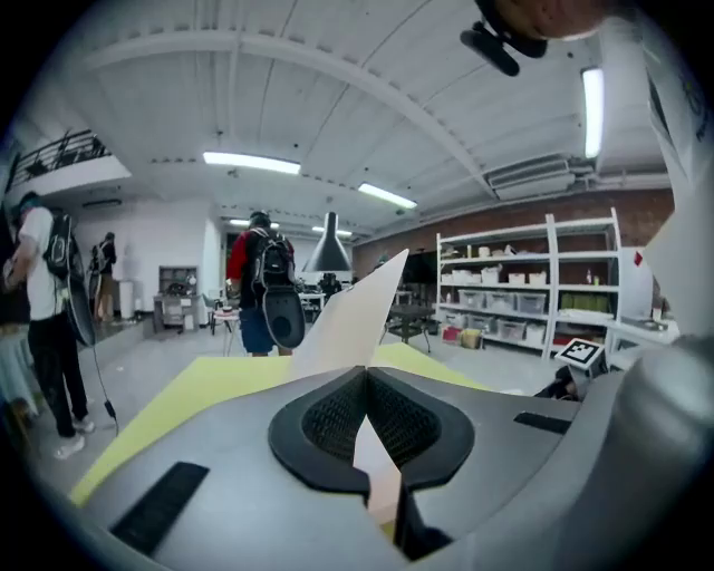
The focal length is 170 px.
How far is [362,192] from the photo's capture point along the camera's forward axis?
331.1 cm

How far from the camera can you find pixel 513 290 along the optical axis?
2.22 metres

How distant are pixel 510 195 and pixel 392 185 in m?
2.25

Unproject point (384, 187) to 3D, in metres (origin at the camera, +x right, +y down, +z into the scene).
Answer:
(0.441, -1.956, 3.103)

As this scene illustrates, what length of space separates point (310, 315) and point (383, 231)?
353.5 cm

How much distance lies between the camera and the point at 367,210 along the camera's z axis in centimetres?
425.1

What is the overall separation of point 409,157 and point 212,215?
14.407 feet

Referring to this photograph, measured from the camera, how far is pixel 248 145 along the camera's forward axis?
5.467 ft

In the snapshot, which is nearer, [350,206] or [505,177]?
[505,177]

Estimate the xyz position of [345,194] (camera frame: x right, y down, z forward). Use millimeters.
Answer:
(-369, -1966, 3393)

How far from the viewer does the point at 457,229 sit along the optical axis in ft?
11.55

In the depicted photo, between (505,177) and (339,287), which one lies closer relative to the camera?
(505,177)

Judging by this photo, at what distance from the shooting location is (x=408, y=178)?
2.74 meters

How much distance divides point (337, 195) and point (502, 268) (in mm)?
3537

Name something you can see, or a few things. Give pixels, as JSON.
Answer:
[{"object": "tan sheet", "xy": [358, 322]}]

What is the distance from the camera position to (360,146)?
1.97 metres

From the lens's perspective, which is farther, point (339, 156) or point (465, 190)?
point (465, 190)

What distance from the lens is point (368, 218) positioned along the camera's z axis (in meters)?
4.79
